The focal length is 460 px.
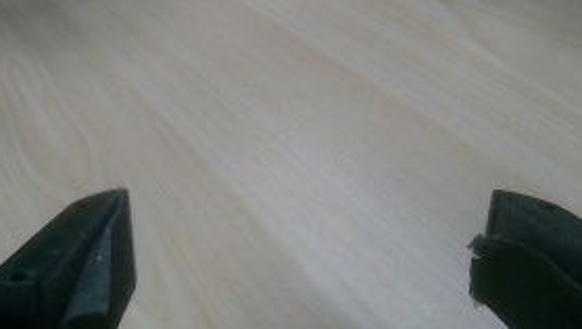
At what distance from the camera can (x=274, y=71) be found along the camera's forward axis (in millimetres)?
221

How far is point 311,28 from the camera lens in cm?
23.9

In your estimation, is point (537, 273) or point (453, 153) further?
point (453, 153)

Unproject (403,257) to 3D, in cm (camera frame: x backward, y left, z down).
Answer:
(-15.3, -3.7, 3.1)

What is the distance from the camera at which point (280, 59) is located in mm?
226

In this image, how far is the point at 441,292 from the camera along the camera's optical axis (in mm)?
145

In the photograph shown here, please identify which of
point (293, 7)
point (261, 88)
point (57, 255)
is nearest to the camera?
point (57, 255)

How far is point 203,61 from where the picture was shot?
233mm

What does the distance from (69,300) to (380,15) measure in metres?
0.212

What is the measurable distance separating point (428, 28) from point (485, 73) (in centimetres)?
4.0

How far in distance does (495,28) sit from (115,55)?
0.194m

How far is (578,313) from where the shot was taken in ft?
0.234

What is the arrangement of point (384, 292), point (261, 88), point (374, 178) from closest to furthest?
point (384, 292) → point (374, 178) → point (261, 88)

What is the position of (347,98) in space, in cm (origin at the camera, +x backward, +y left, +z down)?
(-20.3, -2.4, -2.9)

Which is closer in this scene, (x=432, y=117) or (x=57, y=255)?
(x=57, y=255)

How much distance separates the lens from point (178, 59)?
9.31 inches

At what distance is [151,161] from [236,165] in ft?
0.128

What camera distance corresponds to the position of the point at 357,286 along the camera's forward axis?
0.489 feet

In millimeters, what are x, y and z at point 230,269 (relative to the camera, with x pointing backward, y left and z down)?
(-158, 22, 37)

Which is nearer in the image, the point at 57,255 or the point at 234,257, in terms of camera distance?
the point at 57,255

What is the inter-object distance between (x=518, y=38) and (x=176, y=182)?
166 millimetres

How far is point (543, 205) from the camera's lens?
0.286ft

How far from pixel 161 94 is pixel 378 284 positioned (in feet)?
0.454
